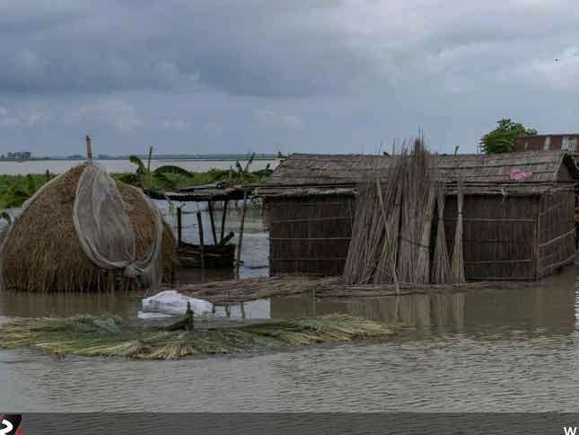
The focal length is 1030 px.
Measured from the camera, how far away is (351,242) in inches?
660

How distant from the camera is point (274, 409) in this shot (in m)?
8.57

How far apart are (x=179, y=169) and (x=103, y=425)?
53.1 feet

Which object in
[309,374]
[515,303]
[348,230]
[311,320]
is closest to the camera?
[309,374]

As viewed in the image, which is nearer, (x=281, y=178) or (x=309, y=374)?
(x=309, y=374)

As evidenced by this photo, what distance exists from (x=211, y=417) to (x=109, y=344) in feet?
10.0

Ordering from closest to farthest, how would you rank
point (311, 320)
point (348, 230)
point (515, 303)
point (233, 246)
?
point (311, 320) → point (515, 303) → point (348, 230) → point (233, 246)

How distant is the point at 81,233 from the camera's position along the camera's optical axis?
16674 mm

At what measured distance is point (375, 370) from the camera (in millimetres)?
9919

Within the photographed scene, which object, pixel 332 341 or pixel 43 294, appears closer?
pixel 332 341

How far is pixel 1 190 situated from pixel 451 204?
3193 cm

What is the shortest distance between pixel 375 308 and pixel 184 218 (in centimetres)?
2354

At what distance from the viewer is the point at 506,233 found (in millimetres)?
16991

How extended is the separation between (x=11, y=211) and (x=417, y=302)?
96.0ft

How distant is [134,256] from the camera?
56.4 ft

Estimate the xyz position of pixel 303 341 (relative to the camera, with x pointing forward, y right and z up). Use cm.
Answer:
(1128, 16, -135)

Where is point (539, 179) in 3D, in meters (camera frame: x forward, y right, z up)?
(17.46, 4.29, 0.65)

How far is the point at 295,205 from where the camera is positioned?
18124 millimetres

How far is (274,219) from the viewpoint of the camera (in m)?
18.3

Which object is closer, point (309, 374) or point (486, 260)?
point (309, 374)

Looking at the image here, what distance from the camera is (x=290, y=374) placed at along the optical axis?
9879mm

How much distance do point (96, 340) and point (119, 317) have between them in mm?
2087

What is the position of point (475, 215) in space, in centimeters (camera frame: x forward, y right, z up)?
(1714, 311, 4)
